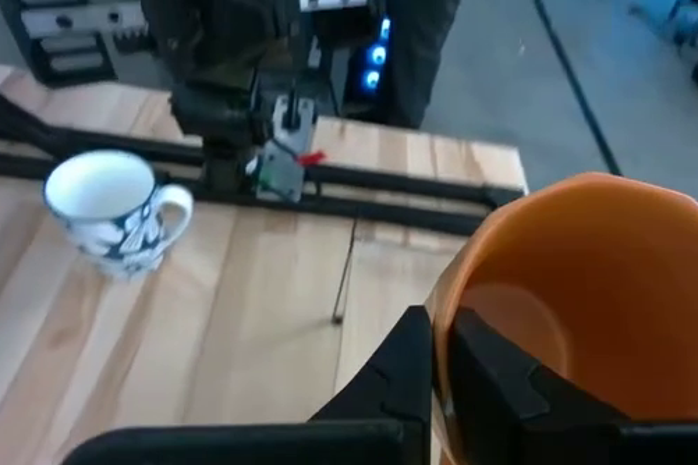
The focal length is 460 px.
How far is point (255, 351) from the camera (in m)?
0.44
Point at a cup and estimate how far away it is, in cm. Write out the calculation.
Location: (106, 196)
Edge pixels: (81, 251), (145, 163)
Apparent size = √((145 − 81)² + (251 − 163)²) = 109 px
Real size ≈ 9.5 cm
Distance = focal length × real size / apparent size = 460 × 9.5 / 109 = 40.1 cm
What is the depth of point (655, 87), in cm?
293.5
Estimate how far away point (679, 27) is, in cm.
343.6
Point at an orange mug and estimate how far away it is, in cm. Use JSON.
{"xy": [601, 270], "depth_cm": 13.9}
